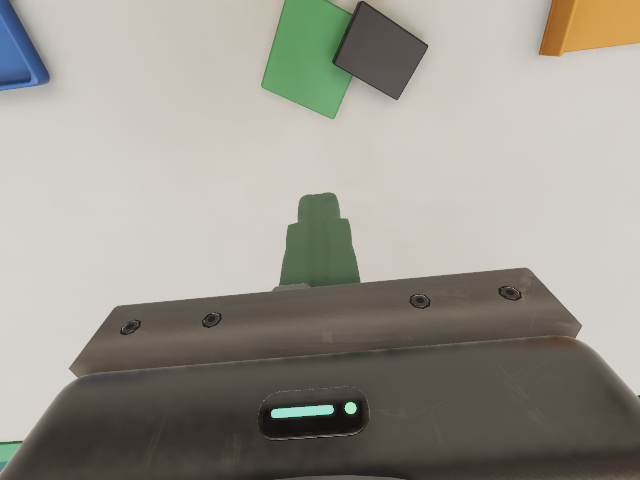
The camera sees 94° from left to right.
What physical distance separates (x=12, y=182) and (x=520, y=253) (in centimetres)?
44.7

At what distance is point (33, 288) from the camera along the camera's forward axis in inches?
11.90

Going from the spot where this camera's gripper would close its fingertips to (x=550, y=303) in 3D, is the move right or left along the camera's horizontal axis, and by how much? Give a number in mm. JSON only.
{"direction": "right", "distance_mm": 51}

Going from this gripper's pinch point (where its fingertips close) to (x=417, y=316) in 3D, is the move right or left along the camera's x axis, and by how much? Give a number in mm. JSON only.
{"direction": "right", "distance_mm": 22}

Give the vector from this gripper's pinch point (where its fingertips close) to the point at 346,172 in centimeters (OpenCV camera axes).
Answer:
(2.1, -3.8, 7.6)

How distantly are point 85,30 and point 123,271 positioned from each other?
0.199 meters

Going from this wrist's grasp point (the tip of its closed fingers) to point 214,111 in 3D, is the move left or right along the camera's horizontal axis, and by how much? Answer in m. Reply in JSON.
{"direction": "left", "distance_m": 0.075}

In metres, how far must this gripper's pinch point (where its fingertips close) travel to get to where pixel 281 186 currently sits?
0.092

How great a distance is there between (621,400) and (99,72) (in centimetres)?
28.1

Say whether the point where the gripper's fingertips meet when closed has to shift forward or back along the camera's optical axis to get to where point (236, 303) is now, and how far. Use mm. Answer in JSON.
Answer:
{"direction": "back", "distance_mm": 86}

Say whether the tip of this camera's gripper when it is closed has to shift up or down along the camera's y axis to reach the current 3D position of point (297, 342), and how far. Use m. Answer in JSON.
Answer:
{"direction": "down", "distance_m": 0.039}

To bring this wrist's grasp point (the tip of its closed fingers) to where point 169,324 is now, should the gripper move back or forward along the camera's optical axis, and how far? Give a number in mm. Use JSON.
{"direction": "back", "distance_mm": 90}

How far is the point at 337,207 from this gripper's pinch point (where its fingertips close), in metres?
0.022

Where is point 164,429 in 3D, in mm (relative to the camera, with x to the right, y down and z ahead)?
(-27, 33, 52)

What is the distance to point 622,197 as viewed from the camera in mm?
256

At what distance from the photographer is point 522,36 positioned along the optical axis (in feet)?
0.625

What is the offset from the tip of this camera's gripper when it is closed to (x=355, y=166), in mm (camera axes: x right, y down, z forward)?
(28, -42, 74)

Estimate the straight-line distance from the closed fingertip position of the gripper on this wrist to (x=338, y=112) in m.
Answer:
0.092

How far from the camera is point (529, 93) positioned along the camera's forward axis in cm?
20.9

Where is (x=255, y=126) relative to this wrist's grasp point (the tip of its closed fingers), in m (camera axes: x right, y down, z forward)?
(-0.047, -0.067, 0.055)
